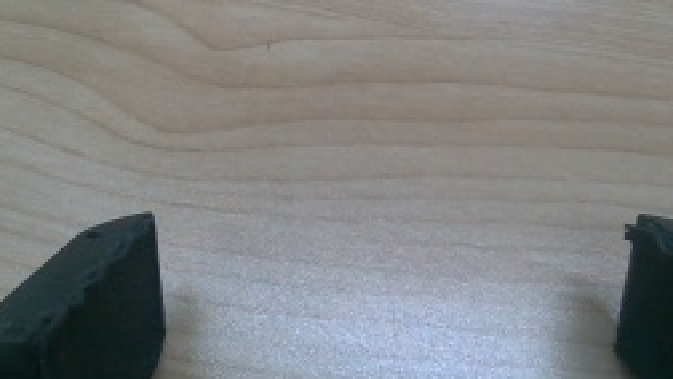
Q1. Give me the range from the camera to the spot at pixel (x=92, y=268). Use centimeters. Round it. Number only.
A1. 7

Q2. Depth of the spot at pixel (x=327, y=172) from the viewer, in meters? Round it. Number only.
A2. 0.12

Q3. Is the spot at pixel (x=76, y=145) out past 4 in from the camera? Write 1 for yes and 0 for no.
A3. 1

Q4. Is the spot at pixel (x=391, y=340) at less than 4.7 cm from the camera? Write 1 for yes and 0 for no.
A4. 0

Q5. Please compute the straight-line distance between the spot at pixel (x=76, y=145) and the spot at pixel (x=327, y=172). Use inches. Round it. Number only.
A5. 2

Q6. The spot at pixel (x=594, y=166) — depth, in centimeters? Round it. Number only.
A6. 12

